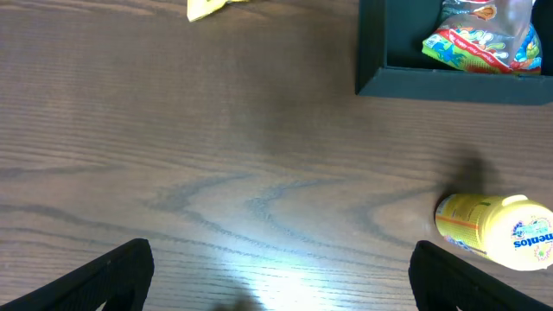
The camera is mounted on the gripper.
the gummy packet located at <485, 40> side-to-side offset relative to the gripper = 7.9 inches to the right
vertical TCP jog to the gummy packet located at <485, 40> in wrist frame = 2.2 inches up
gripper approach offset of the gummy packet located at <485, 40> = 8.6 inches
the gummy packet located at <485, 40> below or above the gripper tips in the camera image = above
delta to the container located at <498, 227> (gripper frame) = 6.7 inches to the right, 2.8 inches down and 3.8 inches forward
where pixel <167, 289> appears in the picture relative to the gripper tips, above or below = below
